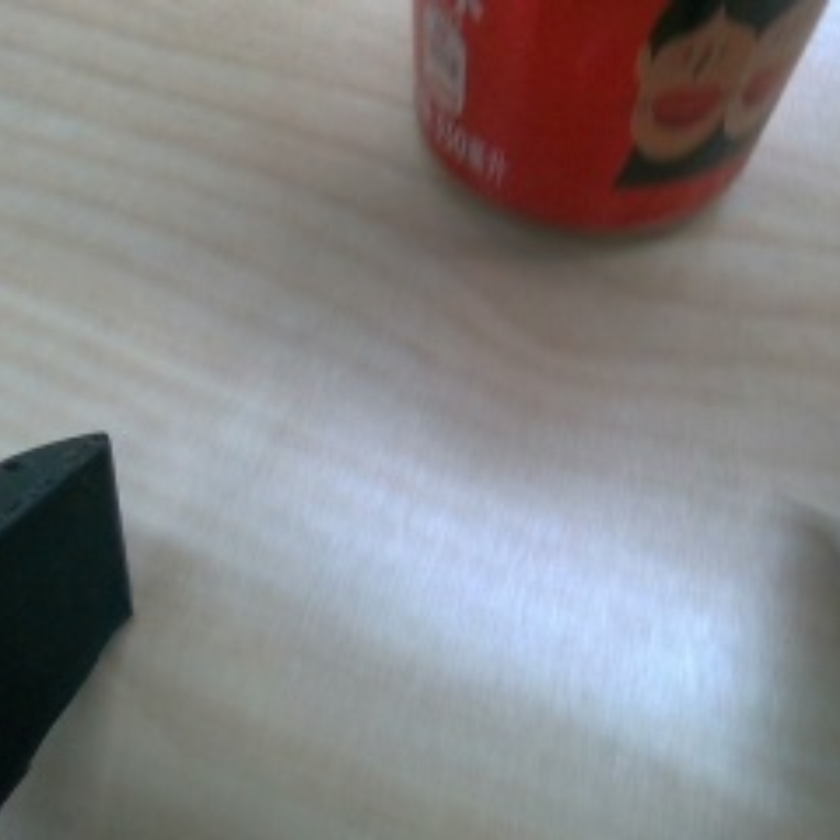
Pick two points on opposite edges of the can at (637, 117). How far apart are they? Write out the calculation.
Actual size ≈ 5.2 cm
Edge pixels: (418, 117), (771, 117)
Size in pixels = 771 - 418 = 353 px
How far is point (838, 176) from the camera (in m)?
0.129
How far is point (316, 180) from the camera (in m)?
0.128
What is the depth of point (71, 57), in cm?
14.2
